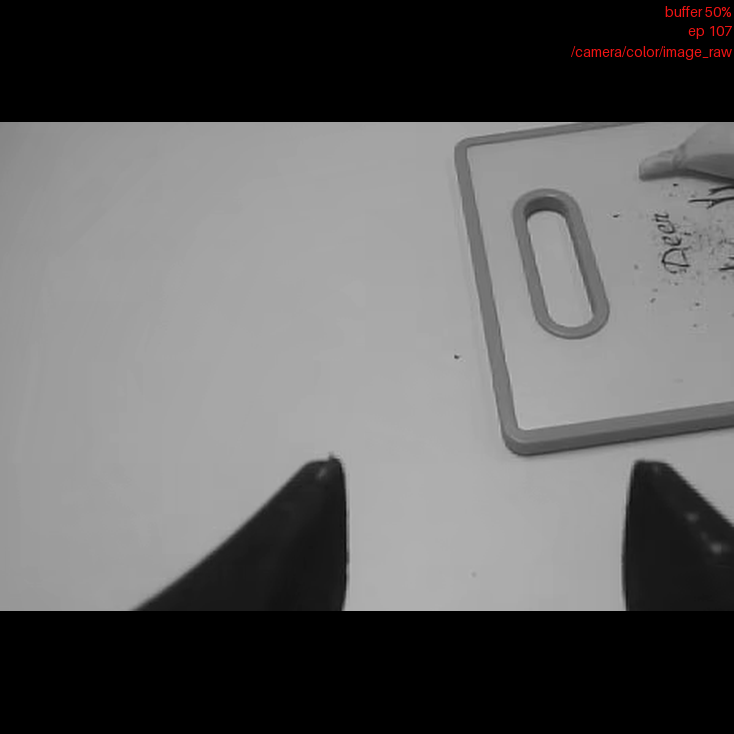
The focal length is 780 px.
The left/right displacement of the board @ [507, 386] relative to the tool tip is 1.4 centimeters to the right.
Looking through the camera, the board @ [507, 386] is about 39.3 centimeters away.
